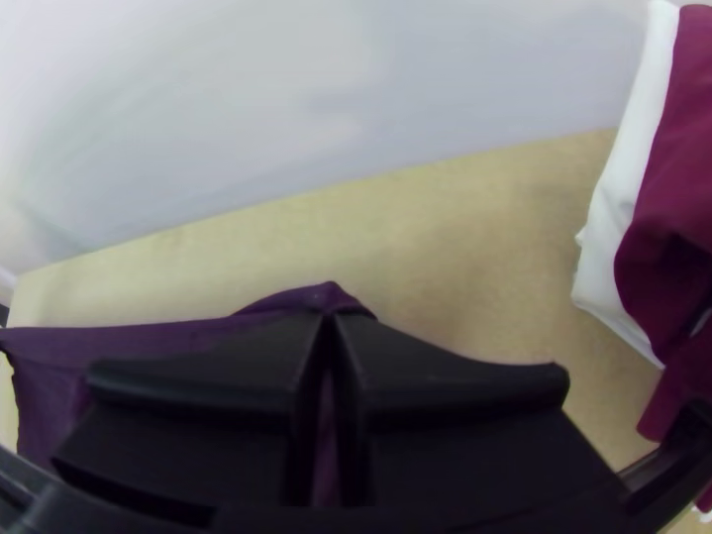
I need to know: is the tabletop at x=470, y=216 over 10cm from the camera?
yes

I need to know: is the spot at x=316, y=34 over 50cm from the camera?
no

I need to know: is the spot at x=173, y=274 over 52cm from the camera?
no

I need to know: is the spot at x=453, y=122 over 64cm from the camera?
no

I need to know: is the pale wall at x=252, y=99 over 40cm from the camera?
no

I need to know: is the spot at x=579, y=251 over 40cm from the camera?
no

